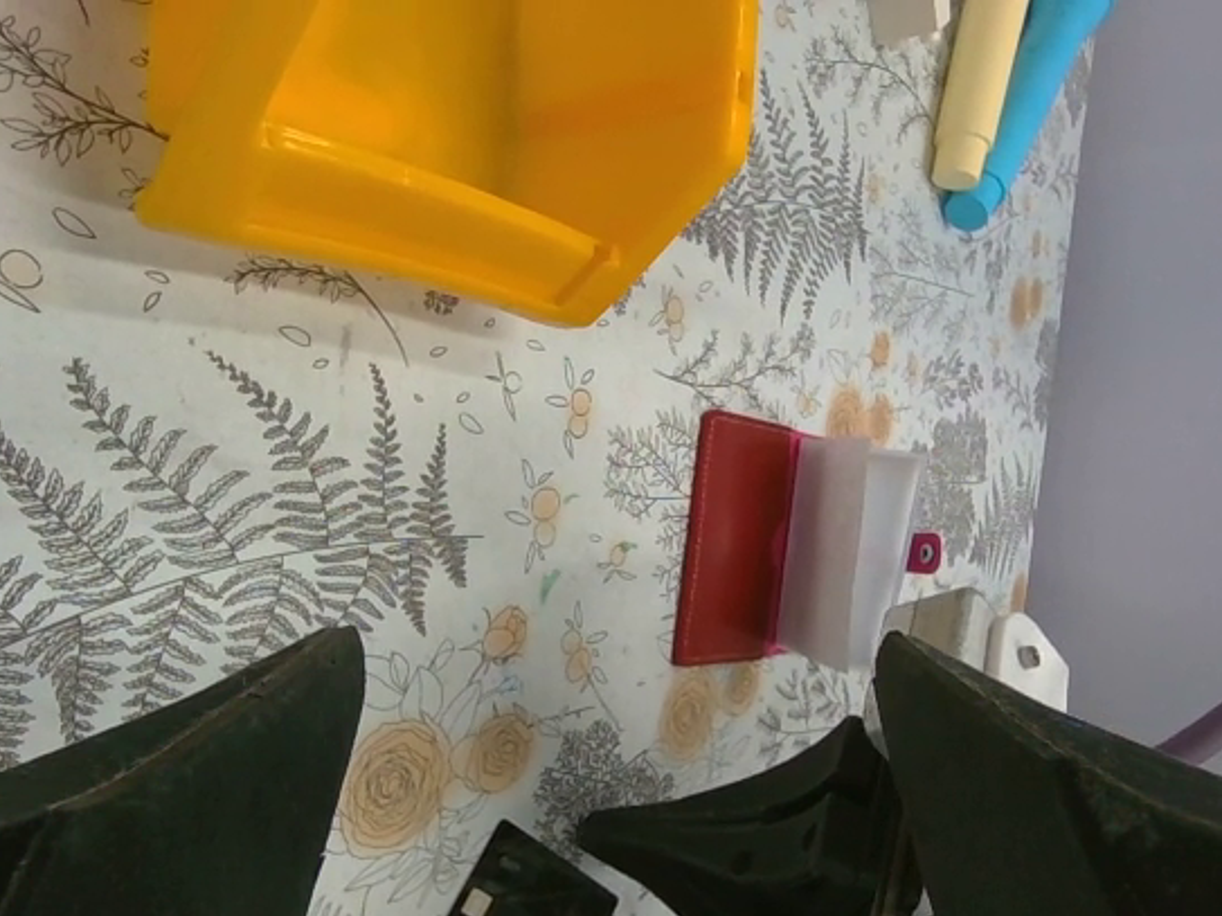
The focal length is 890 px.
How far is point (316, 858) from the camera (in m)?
0.129
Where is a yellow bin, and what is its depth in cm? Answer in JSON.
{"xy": [507, 154], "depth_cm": 25.2}
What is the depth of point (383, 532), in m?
0.243
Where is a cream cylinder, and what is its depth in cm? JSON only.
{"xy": [989, 32], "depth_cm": 46.9}
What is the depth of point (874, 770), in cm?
24.6
